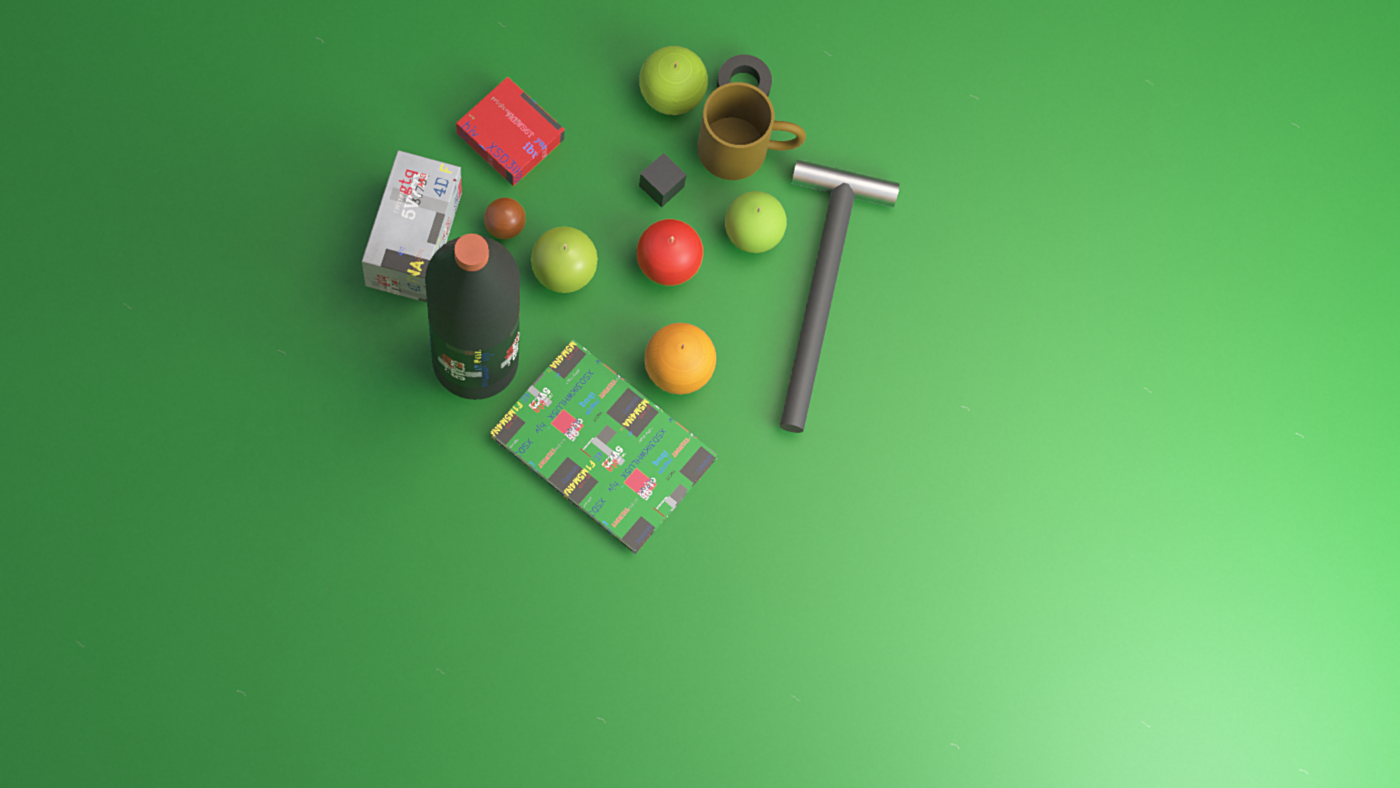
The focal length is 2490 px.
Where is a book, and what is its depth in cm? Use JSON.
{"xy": [603, 446], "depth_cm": 249.4}
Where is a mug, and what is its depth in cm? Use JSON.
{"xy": [740, 131], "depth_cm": 262.1}
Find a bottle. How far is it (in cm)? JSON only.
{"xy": [473, 316], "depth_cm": 228.7}
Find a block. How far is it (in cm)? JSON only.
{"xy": [662, 180], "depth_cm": 256.6}
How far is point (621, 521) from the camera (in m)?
2.47
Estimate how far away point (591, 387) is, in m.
2.51
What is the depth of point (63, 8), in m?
2.61
